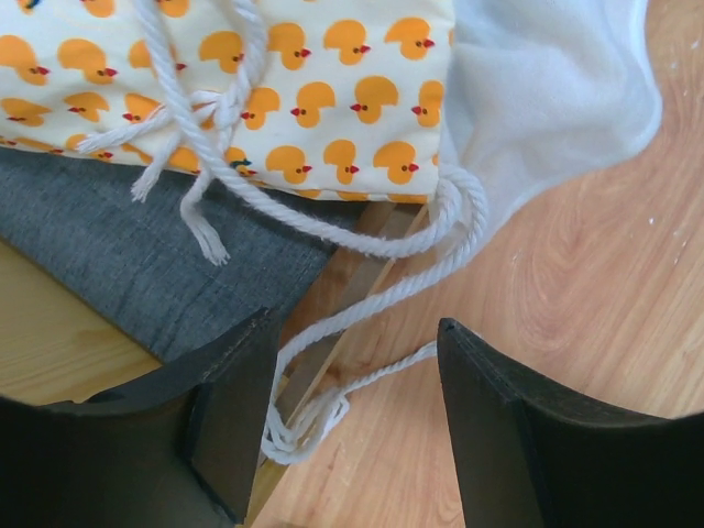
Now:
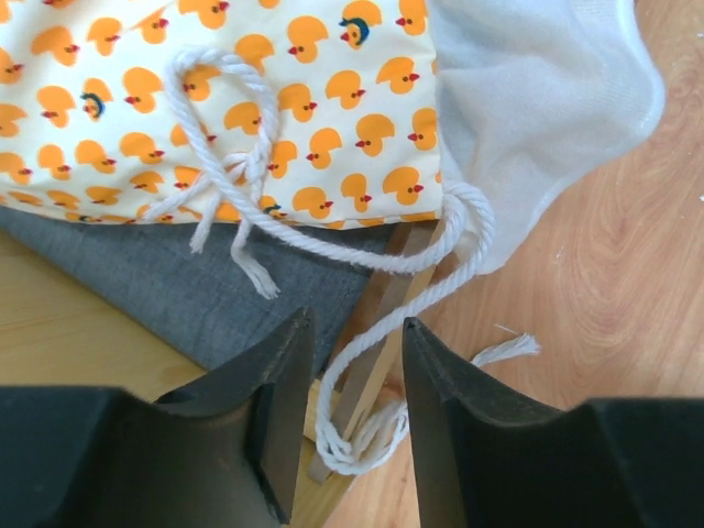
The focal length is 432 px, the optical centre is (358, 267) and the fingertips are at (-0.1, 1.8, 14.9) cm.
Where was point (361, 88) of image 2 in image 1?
[365, 44]
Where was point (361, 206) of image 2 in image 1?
[344, 177]
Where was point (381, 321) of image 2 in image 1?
[352, 307]
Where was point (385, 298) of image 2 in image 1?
[353, 281]
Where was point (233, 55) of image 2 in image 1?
out of view
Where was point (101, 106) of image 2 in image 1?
out of view
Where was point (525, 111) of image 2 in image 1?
[538, 105]
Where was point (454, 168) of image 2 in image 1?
[452, 152]
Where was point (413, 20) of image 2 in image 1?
out of view
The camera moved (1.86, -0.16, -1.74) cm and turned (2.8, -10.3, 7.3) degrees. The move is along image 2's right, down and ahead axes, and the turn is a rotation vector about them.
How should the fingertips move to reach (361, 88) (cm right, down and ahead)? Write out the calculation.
Match in image 1: (365, 44)
Lens distortion: small
Corrected for the turn = (365, 44) rotated by (-2.8, 10.3, -7.3) degrees = (415, 63)
Disparity in x = 415 - 361 = 54 px
Pixels from centre = 415 - 358 = 57 px
Depth = (focal length · move right - pixels from centre · move ahead) / disparity = (432 · 1.86 - 57 · (-1.74)) / 54 = (803.52 - (-99.18)) / 54 = 902.7 / 54 = 16.7 cm
Right of the camera = (x - centre x) · depth / focal length = (361 - 358) · 16.7 / 432 = 0.1 cm
Down from the camera = (y - centre y) · depth / focal length = (88 - 267) · 16.7 / 432 = -6.9 cm
From the fingertips = (right, down, depth) - fingertips = (0.1, -6.9, 16.7) - (-0.1, 1.8, 14.9) = (0.2, -8.7, 1.8) cm
Between the fingers? no
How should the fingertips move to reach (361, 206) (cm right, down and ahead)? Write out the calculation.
Match in image 1: (344, 177)
Lens distortion: small
Corrected for the turn = (344, 177) rotated by (-2.8, 10.3, -7.3) degrees = (412, 196)
Disparity in x = 412 - 361 = 51 px
Pixels from centre = 412 - 358 = 54 px
Depth = (focal length · move right - pixels from centre · move ahead) / disparity = (432 · 1.86 - 54 · (-1.74)) / 51 = (803.52 - (-93.96)) / 51 = 897.48 / 51 = 17.6 cm
Right of the camera = (x - centre x) · depth / focal length = (361 - 358) · 17.6 / 432 = 0.1 cm
Down from the camera = (y - centre y) · depth / focal length = (206 - 267) · 17.6 / 432 = -2.5 cm
From the fingertips = (right, down, depth) - fingertips = (0.1, -2.5, 17.6) - (-0.1, 1.8, 14.9) = (0.2, -4.3, 2.7) cm
Between the fingers? no
